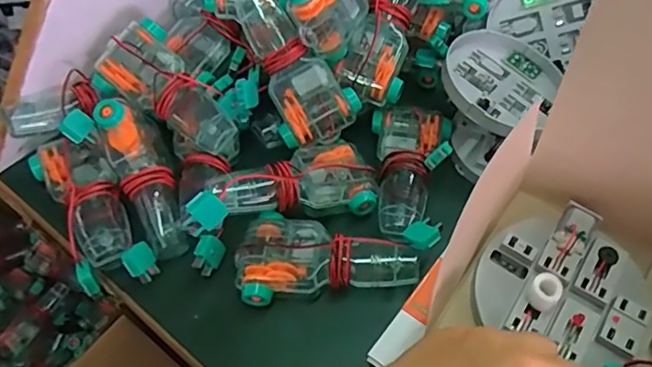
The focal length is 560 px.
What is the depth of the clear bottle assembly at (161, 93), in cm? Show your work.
Edges: (96, 61), (239, 150)
Real size: about 13.0 cm
Size in pixels = sqrt((239 - 96)^2 + (150 - 61)^2) = 168 px
Depth = focal length * real size / size in pixels = 560 * 13.0 / 168 = 43.3 cm
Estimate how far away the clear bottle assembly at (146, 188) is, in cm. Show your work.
Edges: (110, 98), (182, 255)
Real size: about 12.9 cm
Size in pixels = sqrt((182 - 110)^2 + (255 - 98)^2) = 173 px
Depth = focal length * real size / size in pixels = 560 * 12.9 / 173 = 41.8 cm
